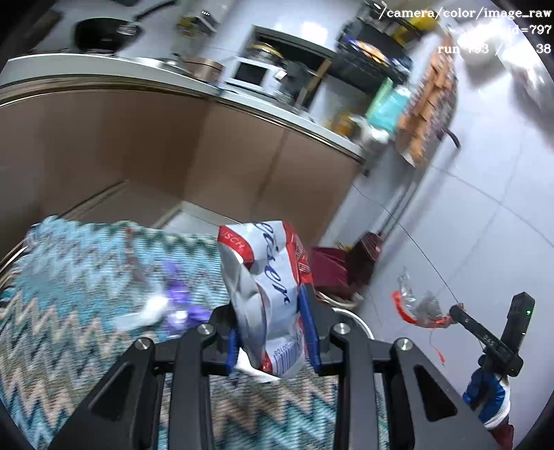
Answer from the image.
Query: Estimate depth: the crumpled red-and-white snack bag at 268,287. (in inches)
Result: 3.7 inches
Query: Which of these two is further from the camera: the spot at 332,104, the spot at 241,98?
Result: The spot at 332,104
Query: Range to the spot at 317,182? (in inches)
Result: 44.9 inches
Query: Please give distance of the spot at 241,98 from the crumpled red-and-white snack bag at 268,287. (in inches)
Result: 44.6 inches
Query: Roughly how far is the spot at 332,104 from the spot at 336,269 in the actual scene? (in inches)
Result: 49.0 inches
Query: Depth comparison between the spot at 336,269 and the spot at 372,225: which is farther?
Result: The spot at 372,225
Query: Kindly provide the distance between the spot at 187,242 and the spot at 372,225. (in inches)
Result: 36.6 inches
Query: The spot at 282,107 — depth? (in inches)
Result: 53.5 inches
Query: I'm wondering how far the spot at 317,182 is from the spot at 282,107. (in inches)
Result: 27.5 inches
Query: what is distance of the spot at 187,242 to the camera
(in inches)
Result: 16.1 inches
